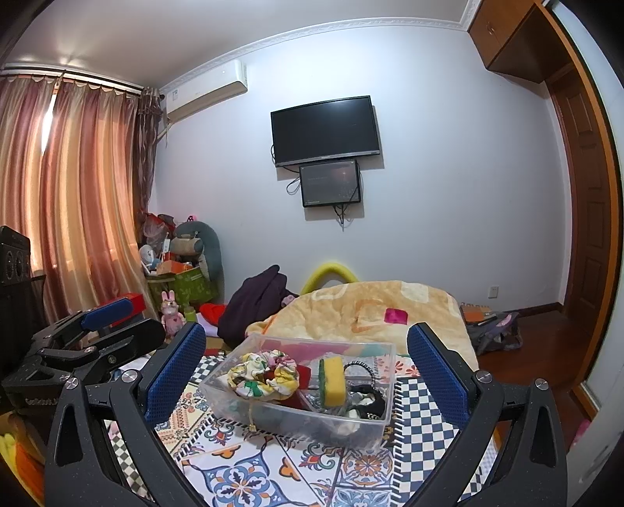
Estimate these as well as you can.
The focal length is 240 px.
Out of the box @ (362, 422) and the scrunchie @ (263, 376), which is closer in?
box
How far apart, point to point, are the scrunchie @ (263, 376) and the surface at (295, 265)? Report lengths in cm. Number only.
152.3
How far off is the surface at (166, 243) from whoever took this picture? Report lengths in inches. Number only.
69.7
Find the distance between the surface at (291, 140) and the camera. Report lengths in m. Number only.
1.539
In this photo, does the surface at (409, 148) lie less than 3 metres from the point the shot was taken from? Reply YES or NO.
YES
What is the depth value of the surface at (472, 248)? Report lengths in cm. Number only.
141.8
